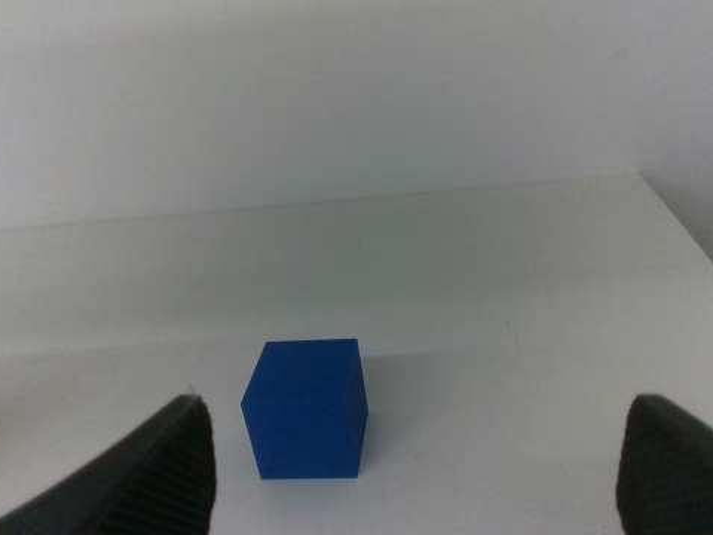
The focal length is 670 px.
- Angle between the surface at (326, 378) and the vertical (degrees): 88°
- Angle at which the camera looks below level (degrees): 28°
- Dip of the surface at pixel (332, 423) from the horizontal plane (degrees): 88°
